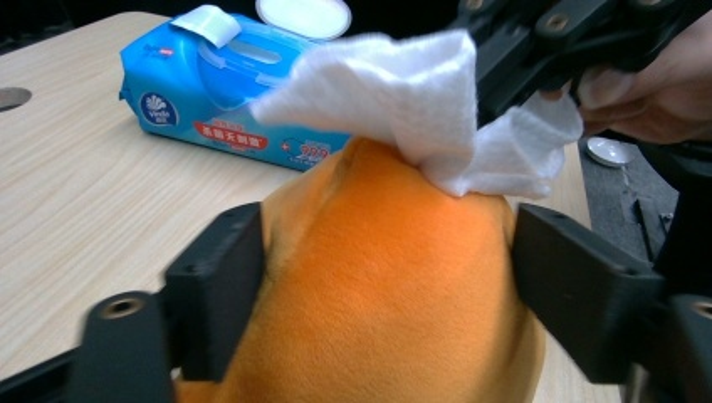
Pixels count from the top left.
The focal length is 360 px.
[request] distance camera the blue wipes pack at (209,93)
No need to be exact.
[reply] That's 256 millimeters.
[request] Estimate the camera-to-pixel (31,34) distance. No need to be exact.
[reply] About 1770 millimeters.
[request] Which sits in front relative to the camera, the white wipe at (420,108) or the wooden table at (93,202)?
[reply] The white wipe, I think.
